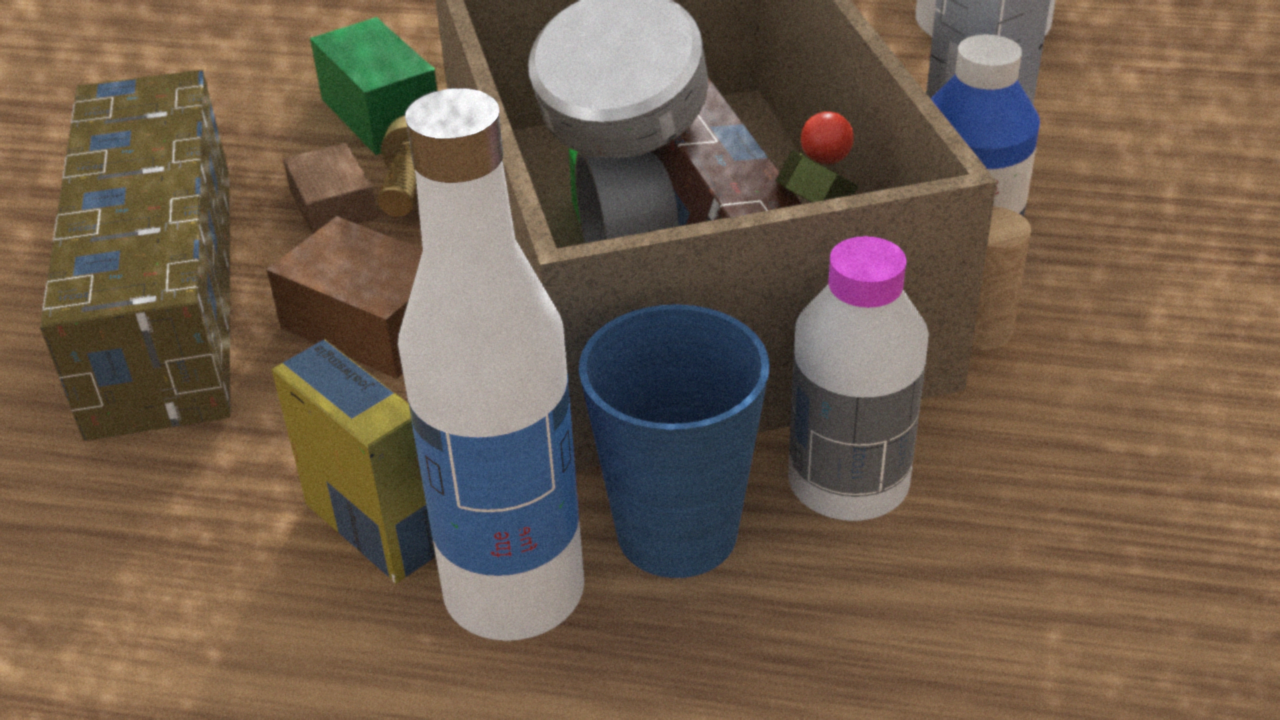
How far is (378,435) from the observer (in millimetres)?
581

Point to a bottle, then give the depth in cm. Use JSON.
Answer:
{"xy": [857, 385], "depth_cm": 59.9}

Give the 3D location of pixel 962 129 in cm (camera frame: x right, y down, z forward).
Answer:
(15.7, -11.2, 71.9)

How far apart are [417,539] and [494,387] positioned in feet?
0.443

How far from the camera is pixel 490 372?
0.514 metres

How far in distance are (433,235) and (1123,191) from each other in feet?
1.588

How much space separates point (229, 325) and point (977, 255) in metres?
0.378

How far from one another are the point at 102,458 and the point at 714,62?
42.9 cm

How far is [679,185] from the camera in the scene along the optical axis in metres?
0.724

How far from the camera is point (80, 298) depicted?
671 mm

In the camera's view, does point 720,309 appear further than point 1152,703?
Yes

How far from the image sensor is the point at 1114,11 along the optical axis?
0.993 m

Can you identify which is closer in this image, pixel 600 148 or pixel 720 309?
pixel 720 309

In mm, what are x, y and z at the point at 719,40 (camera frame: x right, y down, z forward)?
(48, -193, 894)

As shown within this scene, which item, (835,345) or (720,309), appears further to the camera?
(720,309)

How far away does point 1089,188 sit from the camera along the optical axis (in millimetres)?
837

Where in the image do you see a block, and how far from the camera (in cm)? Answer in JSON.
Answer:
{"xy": [370, 77], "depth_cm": 86.9}

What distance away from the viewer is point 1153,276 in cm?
77.5

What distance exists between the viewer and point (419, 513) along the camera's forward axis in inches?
24.35
